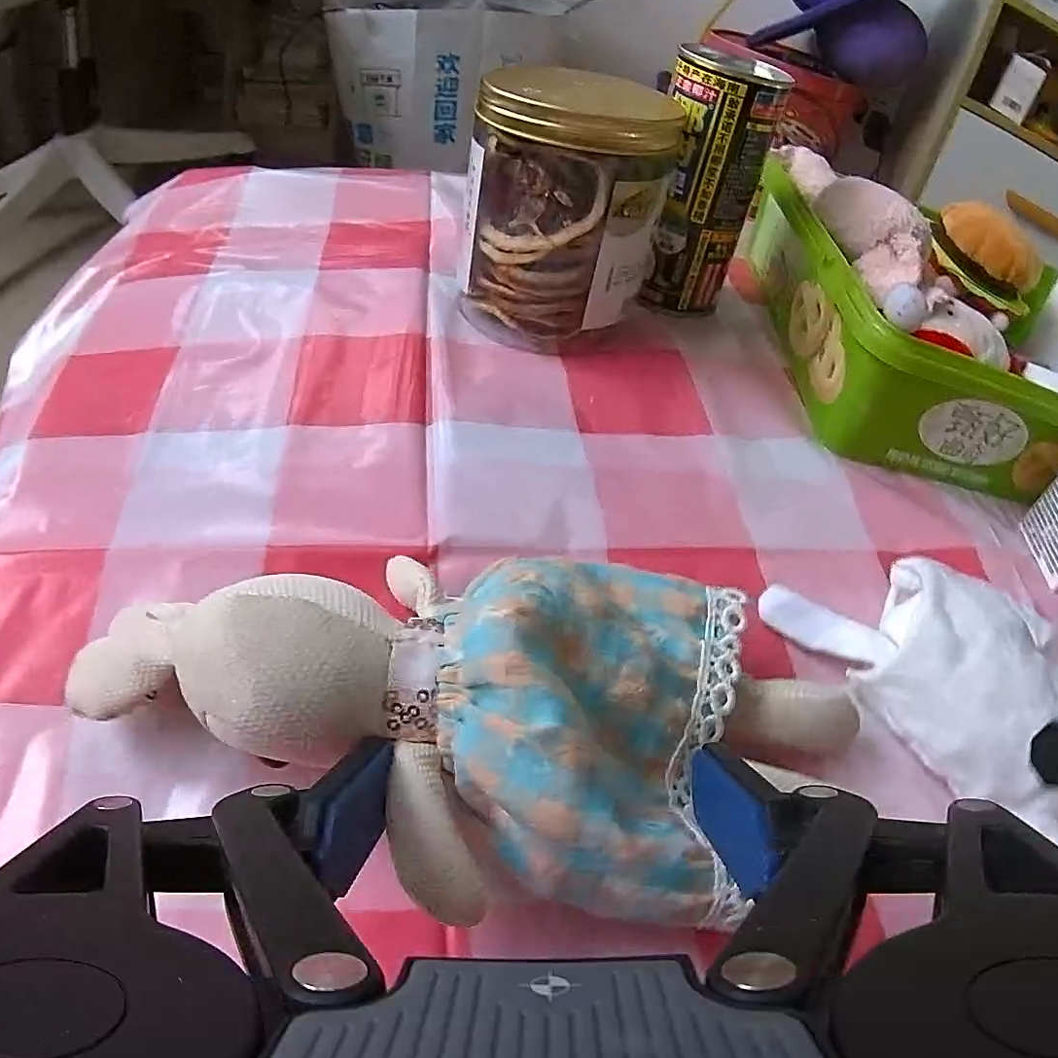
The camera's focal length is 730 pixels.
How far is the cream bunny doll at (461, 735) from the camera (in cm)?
15.1
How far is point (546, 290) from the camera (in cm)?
27.4
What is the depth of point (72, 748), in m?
0.166
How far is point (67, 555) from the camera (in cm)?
20.1
